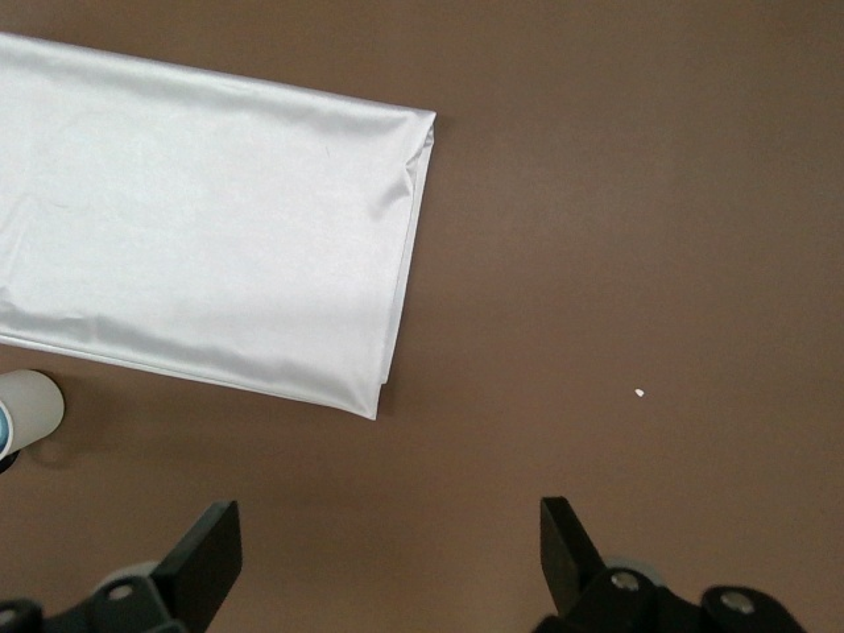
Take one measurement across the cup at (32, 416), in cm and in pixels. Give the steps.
Physical size ≈ 8.4 cm
Edges: (32, 371), (32, 442)
Size in the image = 442 - 371 = 71 px
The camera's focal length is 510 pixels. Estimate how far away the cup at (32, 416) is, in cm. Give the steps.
Distance = focal length · physical size / size in the image = 510 · 8.4 / 71 = 60.3 cm
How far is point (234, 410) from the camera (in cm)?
61.6
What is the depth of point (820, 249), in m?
0.559
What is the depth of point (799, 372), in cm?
57.7
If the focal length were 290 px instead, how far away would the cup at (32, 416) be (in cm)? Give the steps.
Distance = focal length · physical size / size in the image = 290 · 8.4 / 71 = 34.3 cm
